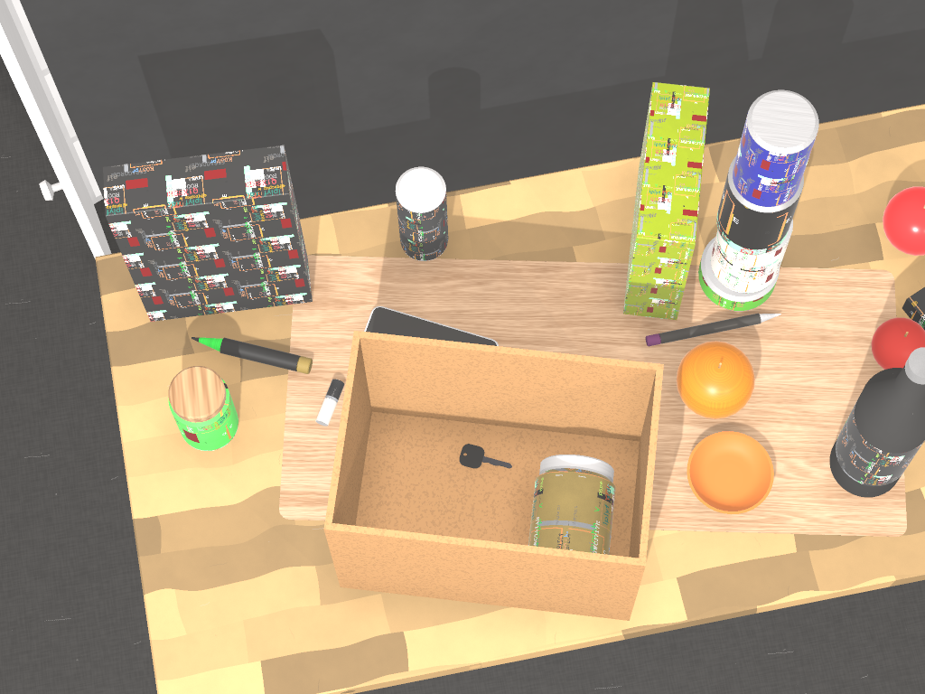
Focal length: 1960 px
Operator: Could you estimate how far point column 583, row 581 is from the camera?
Robot: 6.2 feet
Operator: Is the battery near column 330, row 402 more distant from the camera than 20 feet? Reply YES or NO.
Robot: NO
Operator: dist the can near column 422, row 213 to the box near column 210, row 232?
Robot: 0.8 feet
Operator: Say the depth of the box near column 210, row 232.
Robot: 6.4 feet
Operator: distance point column 434, row 529 and the battery near column 330, row 402
Robot: 0.6 feet
